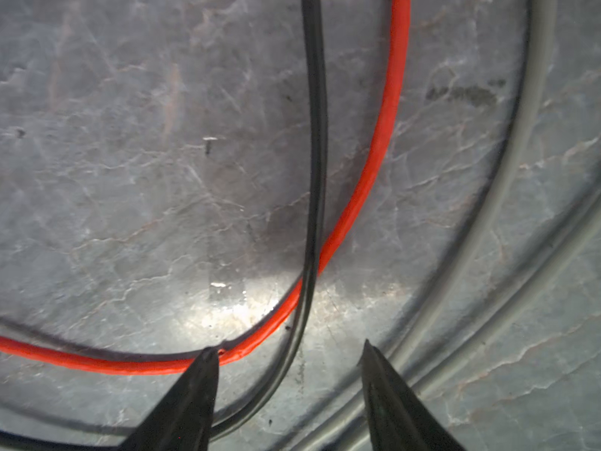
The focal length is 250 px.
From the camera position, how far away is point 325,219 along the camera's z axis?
112 mm

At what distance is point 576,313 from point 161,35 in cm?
21.0

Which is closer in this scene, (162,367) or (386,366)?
(386,366)

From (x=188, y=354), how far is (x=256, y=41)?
14.1cm

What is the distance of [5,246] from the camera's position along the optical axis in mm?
118

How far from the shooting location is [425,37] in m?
0.093

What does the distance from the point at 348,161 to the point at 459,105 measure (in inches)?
1.79

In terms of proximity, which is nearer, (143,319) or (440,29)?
(440,29)

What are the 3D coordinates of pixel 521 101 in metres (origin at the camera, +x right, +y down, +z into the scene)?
(0.083, -0.044, 0.098)

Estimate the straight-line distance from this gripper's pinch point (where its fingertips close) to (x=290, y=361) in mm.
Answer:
30

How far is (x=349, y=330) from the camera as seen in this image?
0.127 meters

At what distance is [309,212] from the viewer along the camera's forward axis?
11.1 centimetres

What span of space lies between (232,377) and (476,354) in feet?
0.403

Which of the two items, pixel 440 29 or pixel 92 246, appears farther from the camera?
pixel 92 246

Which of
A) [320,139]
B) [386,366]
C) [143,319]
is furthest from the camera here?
[143,319]

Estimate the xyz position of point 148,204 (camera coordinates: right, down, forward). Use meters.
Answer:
(-0.069, -0.009, 0.111)

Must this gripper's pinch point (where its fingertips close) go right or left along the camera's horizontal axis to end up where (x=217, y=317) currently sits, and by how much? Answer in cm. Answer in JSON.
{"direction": "left", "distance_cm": 3.6}

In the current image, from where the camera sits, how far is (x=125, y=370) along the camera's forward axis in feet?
0.436

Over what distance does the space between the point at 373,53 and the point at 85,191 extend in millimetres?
135

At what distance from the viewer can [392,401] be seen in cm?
7.0

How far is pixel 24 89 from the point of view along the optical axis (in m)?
0.099

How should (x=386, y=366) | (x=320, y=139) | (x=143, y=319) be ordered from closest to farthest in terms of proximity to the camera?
(x=386, y=366), (x=320, y=139), (x=143, y=319)

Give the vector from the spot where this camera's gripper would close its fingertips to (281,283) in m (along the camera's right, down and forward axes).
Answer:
(-0.004, -0.022, 0.025)

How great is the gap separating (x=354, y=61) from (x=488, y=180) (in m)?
0.070

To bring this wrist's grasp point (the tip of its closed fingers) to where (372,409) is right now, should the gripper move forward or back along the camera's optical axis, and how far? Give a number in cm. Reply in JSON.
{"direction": "back", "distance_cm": 2.3}

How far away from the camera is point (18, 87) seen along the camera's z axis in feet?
0.324

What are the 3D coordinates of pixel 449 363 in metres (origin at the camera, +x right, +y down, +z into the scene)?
(0.073, 0.063, 0.130)
